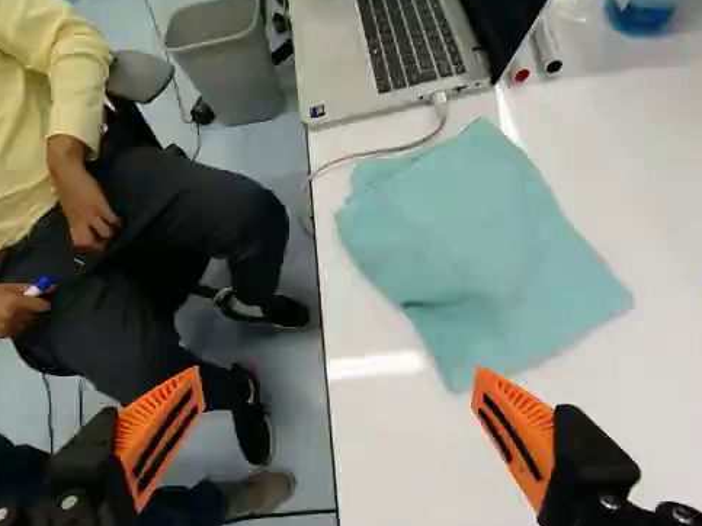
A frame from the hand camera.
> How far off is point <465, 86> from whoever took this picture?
about 42.6 cm
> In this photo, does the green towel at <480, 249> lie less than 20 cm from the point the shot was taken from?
no
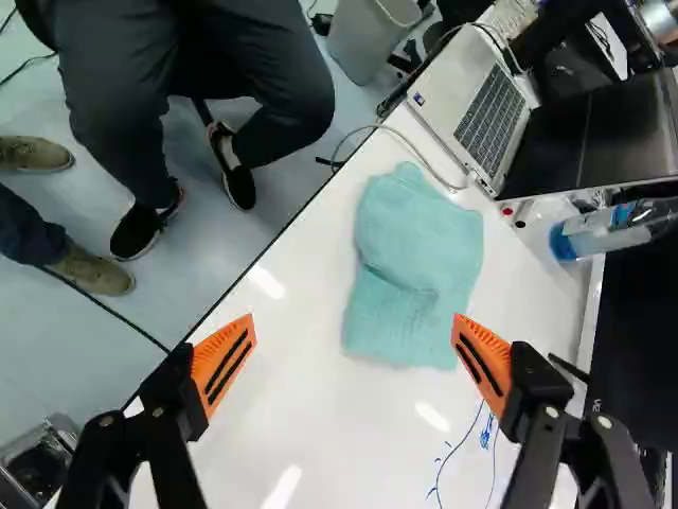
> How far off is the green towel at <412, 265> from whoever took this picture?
about 28.3 cm
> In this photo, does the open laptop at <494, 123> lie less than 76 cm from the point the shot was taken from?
yes
